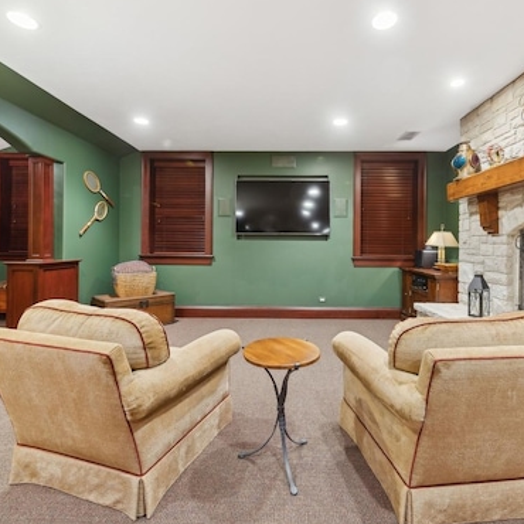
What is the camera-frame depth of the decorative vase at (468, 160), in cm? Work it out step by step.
Edges: (459, 145), (470, 175)
Actual size across the view ≈ 31.1 cm
Apparent size = √((470 - 459)² + (175 - 145)²) = 32 px
Focal length ≈ 330 px
Distance = focal length · actual size / apparent size = 330 · 31.1 / 32 = 320.7 cm
